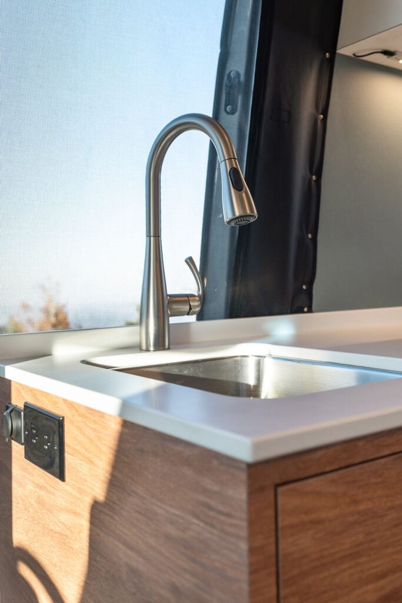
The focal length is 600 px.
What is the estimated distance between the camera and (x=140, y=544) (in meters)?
0.77

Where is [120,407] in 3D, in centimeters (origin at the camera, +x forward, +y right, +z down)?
(76, -10, 13)

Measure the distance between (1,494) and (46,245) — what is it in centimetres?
51

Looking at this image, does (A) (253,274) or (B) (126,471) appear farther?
(A) (253,274)

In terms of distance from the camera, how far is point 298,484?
2.10 feet

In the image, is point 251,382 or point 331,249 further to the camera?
point 331,249

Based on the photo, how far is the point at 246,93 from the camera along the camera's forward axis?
1591mm

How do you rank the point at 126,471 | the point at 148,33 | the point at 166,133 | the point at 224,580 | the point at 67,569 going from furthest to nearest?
the point at 148,33 → the point at 166,133 → the point at 67,569 → the point at 126,471 → the point at 224,580

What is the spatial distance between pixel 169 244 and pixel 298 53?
0.69 m

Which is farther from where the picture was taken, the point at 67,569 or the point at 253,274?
the point at 253,274

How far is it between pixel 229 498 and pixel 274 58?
4.40ft

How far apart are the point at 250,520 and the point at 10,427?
60 cm

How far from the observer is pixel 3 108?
4.04 ft

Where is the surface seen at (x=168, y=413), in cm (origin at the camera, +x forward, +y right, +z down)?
(68, -4, 13)

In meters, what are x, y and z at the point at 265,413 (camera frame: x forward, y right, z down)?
(0.67, 0.07, 0.12)

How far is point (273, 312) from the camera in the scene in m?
1.66

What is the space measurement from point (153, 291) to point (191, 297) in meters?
0.12

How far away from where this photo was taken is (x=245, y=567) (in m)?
0.60

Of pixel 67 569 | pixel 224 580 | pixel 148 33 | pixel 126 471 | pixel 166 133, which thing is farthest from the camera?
pixel 148 33

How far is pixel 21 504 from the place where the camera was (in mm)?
1081

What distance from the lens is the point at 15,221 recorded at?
125cm

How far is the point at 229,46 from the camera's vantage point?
5.10 feet

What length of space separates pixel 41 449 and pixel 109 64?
2.86 feet
